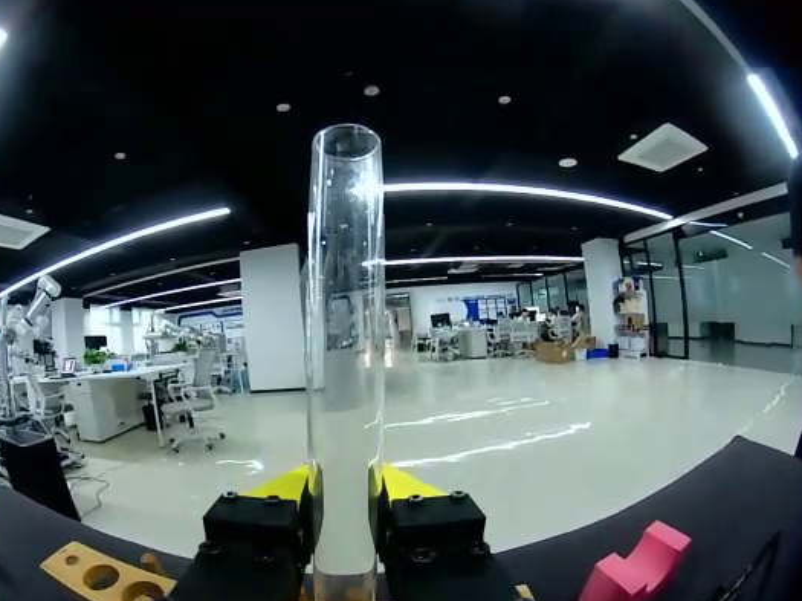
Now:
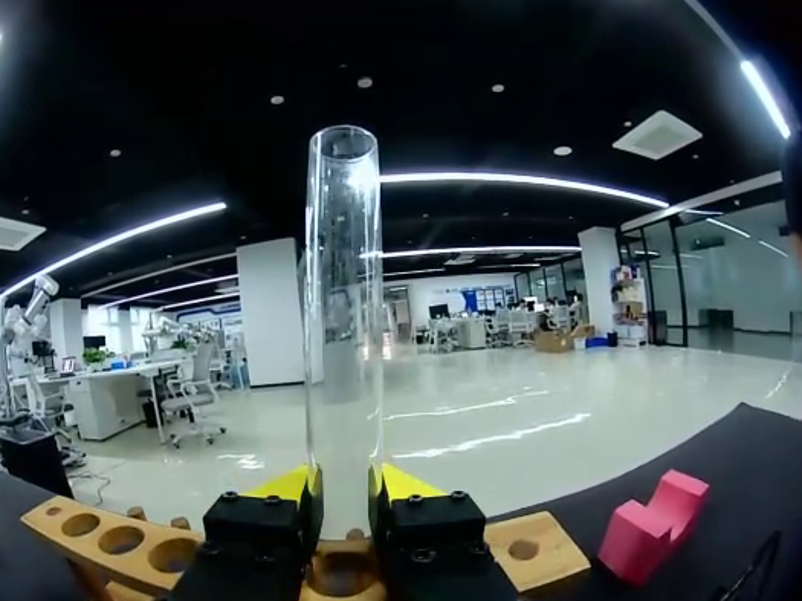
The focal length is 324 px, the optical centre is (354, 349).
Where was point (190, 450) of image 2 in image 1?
[189, 454]
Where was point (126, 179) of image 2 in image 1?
[128, 181]
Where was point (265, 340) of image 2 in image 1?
[266, 345]
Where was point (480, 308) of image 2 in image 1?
[482, 317]
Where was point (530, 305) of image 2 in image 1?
[532, 314]
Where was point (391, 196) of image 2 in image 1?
[394, 205]
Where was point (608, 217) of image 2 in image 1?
[612, 229]
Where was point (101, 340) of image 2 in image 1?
[102, 340]
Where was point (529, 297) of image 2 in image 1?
[531, 307]
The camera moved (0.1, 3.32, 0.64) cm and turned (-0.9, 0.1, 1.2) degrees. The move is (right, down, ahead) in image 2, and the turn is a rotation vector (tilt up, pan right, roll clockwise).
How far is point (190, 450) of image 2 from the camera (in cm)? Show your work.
Match in image 1: (189, 454)
Lens distortion: too large to triangulate
Depth by eye ≈ 246.8 cm
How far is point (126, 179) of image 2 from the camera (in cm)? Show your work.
Match in image 1: (128, 181)
Lens distortion: too large to triangulate
Depth by eye ≈ 246.4 cm
